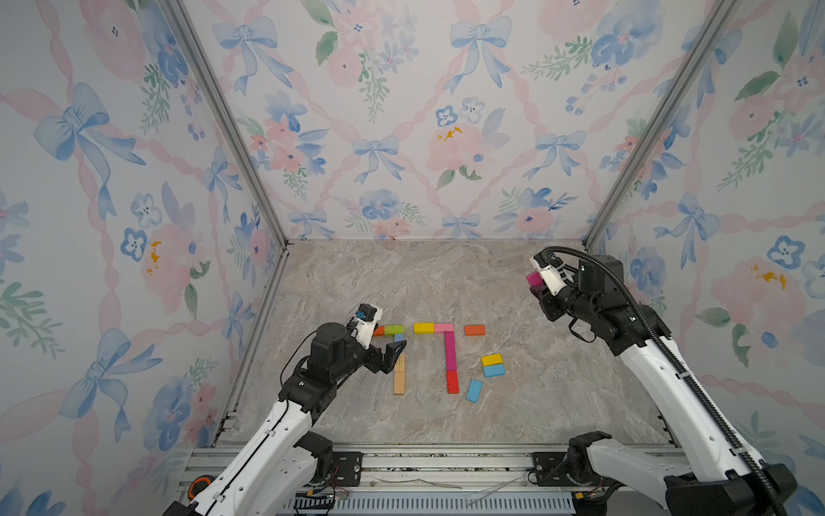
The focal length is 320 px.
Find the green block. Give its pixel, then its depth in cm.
(389, 330), 98.3 cm
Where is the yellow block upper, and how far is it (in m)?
(419, 328), 0.987 m
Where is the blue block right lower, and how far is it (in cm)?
(490, 371), 91.2 cm
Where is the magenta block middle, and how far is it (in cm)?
(450, 342), 97.0 cm
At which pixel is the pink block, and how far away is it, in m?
(439, 328), 0.991 m
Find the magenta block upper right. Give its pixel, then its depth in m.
(451, 355), 0.944 m
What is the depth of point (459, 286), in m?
1.107
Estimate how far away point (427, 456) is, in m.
0.792
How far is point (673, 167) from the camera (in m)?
0.876
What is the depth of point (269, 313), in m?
1.053
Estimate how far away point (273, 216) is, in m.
1.165
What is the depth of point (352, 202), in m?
1.138
